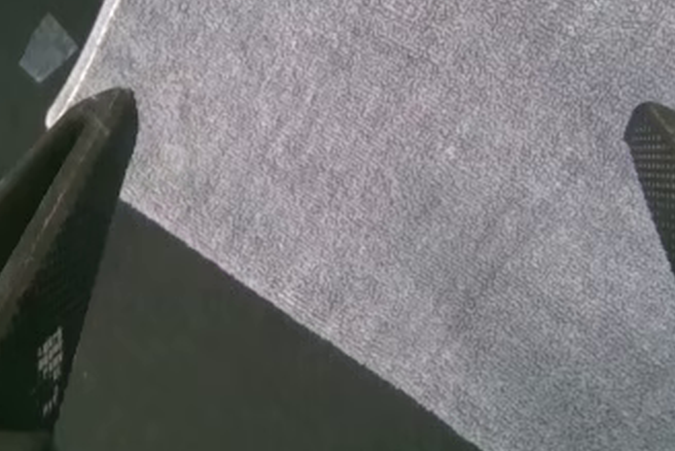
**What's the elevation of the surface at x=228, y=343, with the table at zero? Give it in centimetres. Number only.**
0.0

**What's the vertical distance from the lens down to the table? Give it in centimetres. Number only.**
22.9

